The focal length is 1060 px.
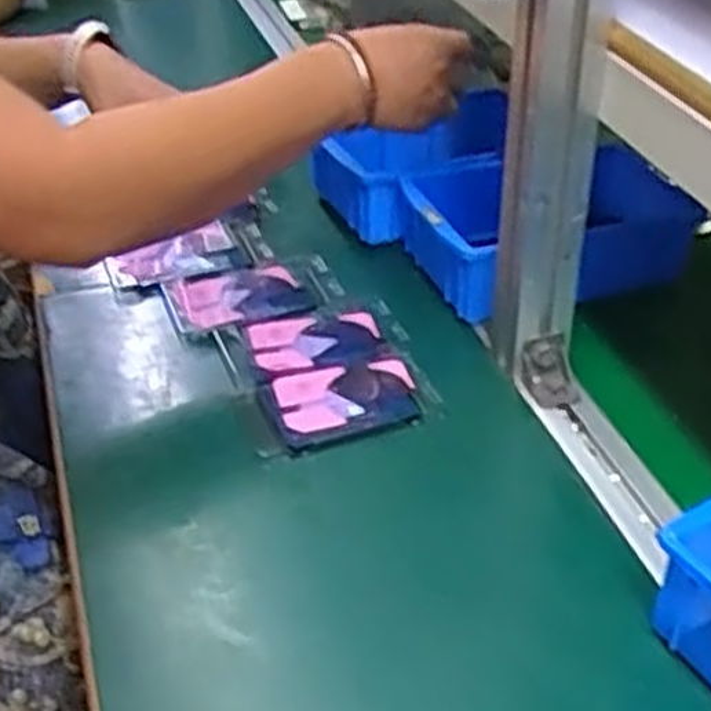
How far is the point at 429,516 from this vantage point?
60.0 centimetres

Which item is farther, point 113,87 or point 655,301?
point 113,87

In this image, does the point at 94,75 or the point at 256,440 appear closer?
the point at 256,440

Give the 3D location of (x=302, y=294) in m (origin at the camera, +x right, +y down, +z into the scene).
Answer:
(-0.038, -0.043, 0.770)

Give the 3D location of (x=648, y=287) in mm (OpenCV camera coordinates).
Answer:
(213, -49, 778)

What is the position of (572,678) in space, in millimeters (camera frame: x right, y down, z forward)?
(106, 158, 506)

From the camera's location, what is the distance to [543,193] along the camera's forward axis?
24.95 inches

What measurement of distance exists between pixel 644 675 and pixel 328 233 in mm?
480

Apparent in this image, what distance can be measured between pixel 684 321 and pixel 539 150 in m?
0.240

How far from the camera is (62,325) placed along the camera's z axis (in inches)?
29.87

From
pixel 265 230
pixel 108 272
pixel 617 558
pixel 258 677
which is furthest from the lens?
pixel 265 230

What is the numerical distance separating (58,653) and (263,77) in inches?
17.34

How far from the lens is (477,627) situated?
53.4cm

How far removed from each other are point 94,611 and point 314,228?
16.04 inches

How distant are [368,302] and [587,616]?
30.5cm

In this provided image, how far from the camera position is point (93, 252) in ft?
2.261

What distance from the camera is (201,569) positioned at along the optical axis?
22.27 inches

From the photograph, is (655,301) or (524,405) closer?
(524,405)

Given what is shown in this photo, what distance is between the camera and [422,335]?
0.740 metres

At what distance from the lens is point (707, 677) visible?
19.23 inches

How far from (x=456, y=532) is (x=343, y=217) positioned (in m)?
0.336

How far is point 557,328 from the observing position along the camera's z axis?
26.87 inches

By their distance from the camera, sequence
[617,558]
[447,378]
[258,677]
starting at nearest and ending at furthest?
[258,677] < [617,558] < [447,378]
